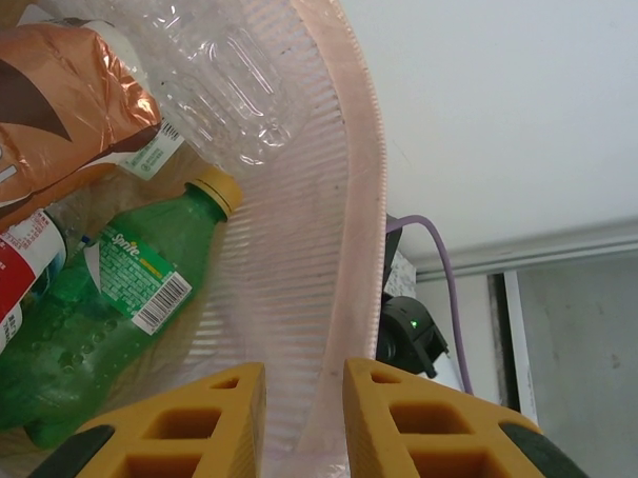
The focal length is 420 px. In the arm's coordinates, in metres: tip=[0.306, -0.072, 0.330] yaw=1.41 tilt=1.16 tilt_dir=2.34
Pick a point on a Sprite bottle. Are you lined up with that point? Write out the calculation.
Sprite bottle: pixel (92, 321)
Where the gripper would land if lowered straight down: (20, 388)
Error right in the picture ≈ 0.019 m
Error up in the picture ≈ 0.029 m
Picture right, in the arm's axes = (cos(yaw), sin(yaw)) = (cos(1.41), sin(1.41)) = (0.160, 0.987)
Picture up, in the arm's axes = (-sin(yaw), cos(yaw)) = (-0.987, 0.160)
Move = error right × picture right + error up × picture up = 0.019 × (0.160, 0.987) + 0.029 × (-0.987, 0.160) = (-0.026, 0.023) m
New position = tip + move = (0.306, -0.072) + (-0.026, 0.023) = (0.280, -0.049) m
Distance to move = √((-0.026)² + 0.023²) = 0.035 m
Lined up (within 0.02 m)? 0.035 ≥ 0.02, so no
